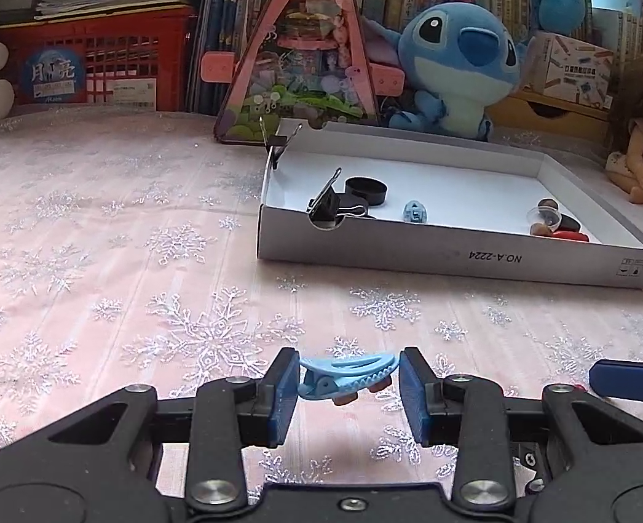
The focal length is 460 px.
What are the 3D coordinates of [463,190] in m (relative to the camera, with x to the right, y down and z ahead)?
(0.133, -0.067, 0.414)

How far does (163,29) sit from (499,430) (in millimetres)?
555

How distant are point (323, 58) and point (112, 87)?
275 mm

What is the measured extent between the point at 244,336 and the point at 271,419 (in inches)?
4.94

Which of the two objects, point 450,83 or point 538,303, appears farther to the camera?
point 450,83

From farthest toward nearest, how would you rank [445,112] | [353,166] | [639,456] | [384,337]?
[445,112] → [353,166] → [384,337] → [639,456]

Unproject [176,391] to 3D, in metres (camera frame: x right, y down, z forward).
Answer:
(-0.062, 0.054, 0.181)

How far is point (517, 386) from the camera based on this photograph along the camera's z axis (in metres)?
0.202

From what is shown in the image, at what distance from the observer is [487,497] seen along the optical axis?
0.188ft

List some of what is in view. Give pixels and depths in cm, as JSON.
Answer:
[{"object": "light blue plastic clip", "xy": [345, 383], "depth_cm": 14.6}, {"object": "grey cardboard tray", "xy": [453, 256], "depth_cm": 27.2}]

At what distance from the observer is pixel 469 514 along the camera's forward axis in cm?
5.5

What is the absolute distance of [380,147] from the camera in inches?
18.16

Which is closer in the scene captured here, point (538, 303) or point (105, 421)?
point (105, 421)

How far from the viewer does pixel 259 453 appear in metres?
0.163

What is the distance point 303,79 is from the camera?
0.463 meters

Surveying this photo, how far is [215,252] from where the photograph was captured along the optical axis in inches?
10.89

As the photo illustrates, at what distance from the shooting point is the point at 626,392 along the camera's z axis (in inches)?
7.02

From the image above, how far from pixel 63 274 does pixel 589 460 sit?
0.860ft
